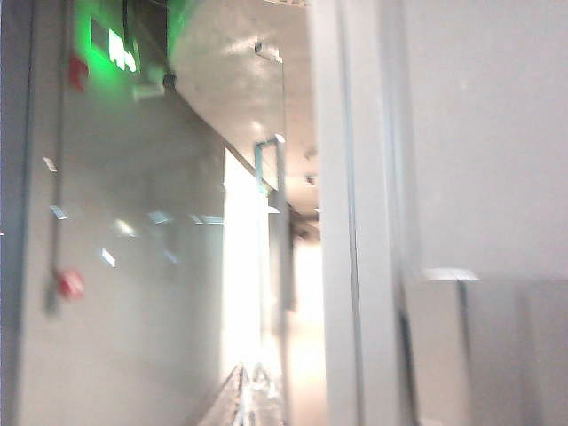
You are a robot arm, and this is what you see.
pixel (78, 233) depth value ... 1.56m.
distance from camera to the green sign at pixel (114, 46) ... 1.71m.
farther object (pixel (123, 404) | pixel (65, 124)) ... Pixel (123, 404).
